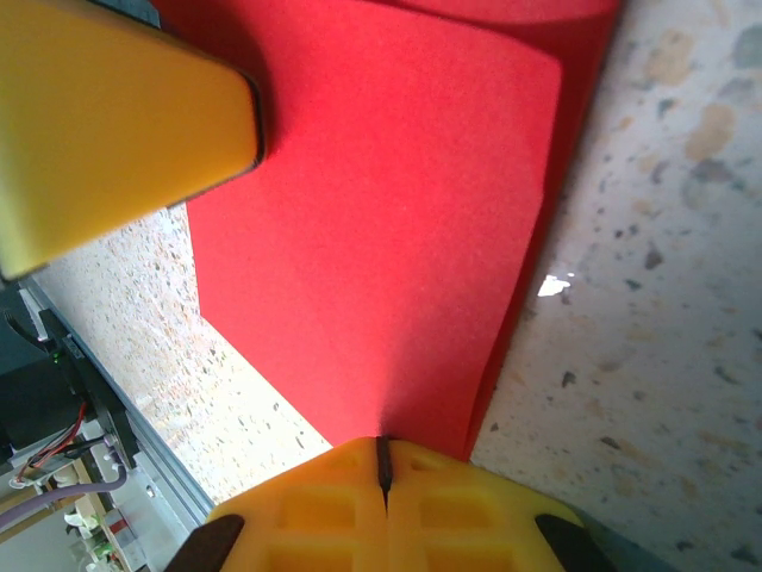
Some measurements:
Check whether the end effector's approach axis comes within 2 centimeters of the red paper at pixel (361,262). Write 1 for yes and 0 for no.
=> 0
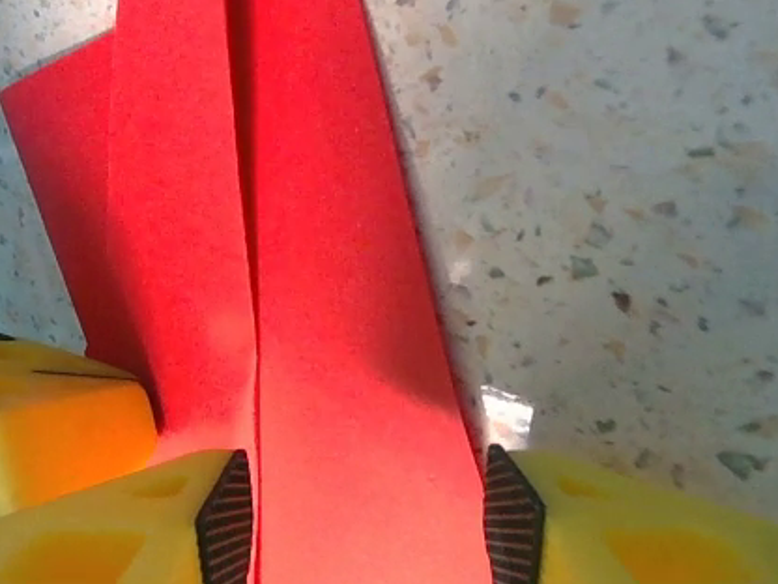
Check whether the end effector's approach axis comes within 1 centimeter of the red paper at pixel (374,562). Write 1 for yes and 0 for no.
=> 0
